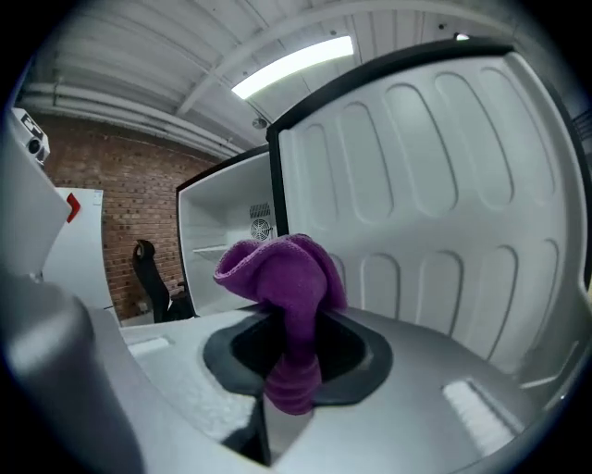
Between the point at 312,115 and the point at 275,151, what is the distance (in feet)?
0.246

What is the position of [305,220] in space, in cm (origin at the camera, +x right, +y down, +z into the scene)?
(1.1, -1.6, 18.1)

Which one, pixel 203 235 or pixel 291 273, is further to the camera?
pixel 203 235

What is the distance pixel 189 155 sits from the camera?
5.290 feet

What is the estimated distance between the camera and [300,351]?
8.8cm

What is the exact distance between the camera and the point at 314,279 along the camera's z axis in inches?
3.70

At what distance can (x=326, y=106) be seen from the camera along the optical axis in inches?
5.69

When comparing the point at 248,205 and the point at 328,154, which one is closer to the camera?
the point at 328,154

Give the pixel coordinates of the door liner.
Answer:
(445,205)

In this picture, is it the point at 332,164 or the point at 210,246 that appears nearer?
the point at 332,164

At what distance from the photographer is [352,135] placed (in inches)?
5.18

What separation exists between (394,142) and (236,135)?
2798mm

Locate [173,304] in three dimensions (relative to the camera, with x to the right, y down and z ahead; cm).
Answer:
(-95.5, 54.9, 80.9)

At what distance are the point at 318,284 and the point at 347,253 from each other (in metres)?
0.070

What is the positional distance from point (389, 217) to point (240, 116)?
248.7 centimetres

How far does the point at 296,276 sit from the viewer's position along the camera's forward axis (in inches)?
3.64

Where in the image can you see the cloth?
[282,287]

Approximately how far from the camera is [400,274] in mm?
113

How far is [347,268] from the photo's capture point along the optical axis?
0.493 feet
